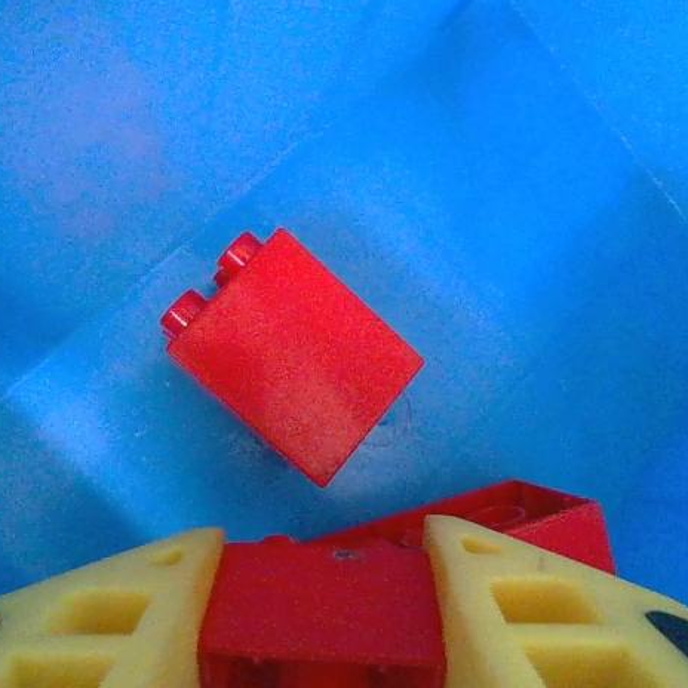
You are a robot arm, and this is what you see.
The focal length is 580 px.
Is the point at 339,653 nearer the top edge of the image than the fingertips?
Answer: Nope
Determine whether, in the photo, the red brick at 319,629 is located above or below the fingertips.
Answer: Below
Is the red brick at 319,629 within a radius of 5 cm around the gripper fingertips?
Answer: Yep
